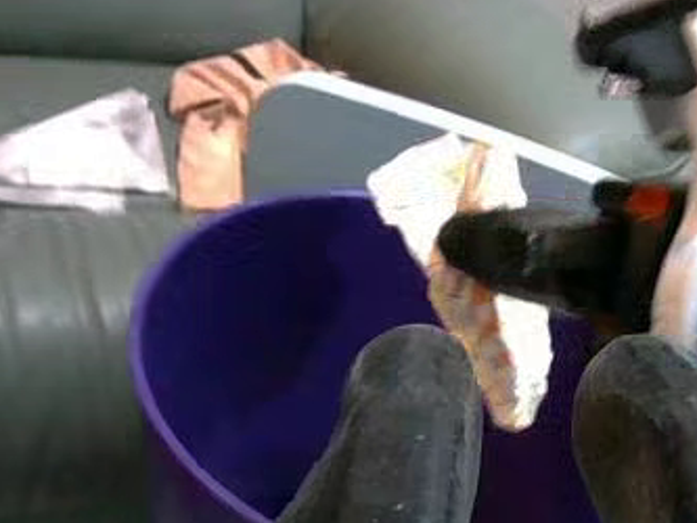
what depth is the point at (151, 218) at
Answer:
About 0.786 m
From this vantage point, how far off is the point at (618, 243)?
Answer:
About 0.241 m
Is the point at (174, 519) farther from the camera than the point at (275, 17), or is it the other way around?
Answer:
The point at (275, 17)
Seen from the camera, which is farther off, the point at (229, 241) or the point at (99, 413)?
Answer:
The point at (99, 413)
